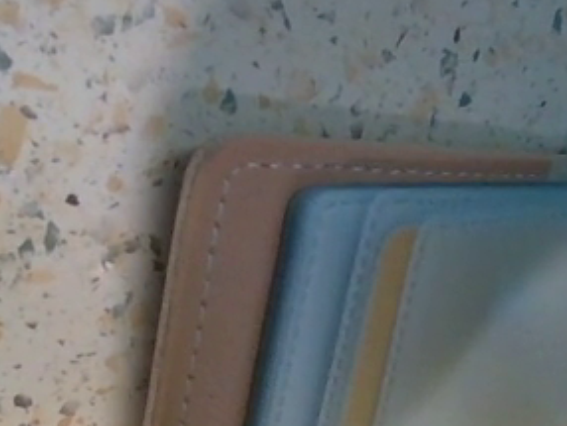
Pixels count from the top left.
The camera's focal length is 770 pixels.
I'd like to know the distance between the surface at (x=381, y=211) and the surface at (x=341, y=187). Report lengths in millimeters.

6 millimeters

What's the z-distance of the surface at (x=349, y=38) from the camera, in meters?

0.09 meters

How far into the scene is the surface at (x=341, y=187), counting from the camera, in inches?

4 inches

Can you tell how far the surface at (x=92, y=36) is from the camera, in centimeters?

7 centimeters

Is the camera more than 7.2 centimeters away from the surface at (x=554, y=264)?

yes

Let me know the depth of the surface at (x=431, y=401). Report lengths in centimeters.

11 centimeters

